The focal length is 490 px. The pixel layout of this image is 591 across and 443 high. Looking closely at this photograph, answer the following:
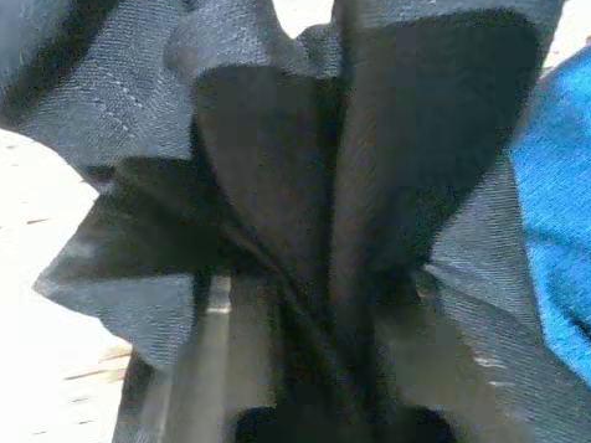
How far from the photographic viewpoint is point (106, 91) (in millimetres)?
94

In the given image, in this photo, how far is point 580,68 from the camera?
0.129m

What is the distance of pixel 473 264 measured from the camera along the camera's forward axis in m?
0.095

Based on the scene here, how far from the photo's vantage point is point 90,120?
9.5 centimetres

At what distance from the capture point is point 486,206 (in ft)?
0.312

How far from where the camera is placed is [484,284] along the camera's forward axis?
0.311ft
